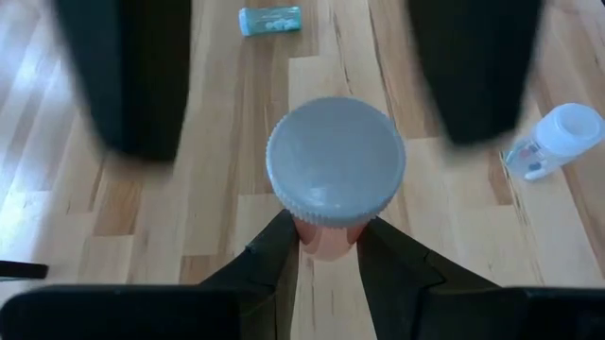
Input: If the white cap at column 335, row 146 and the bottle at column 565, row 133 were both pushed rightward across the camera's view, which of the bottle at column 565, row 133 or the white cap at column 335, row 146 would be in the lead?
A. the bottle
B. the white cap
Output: A.
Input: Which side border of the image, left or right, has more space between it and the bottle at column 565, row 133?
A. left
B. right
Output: A.
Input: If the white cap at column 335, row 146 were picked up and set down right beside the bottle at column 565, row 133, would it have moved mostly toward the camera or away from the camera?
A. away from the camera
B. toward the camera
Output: A.
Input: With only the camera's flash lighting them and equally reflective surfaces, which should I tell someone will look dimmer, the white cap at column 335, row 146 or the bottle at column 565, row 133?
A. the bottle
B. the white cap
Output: A.
